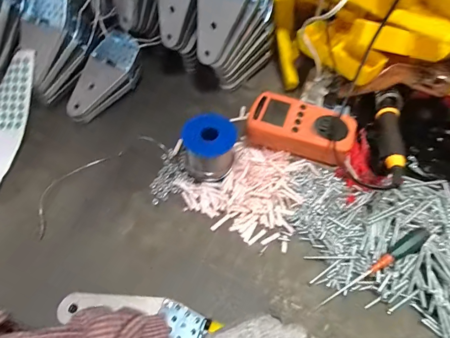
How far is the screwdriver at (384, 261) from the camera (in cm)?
34.1
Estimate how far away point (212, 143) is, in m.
0.374
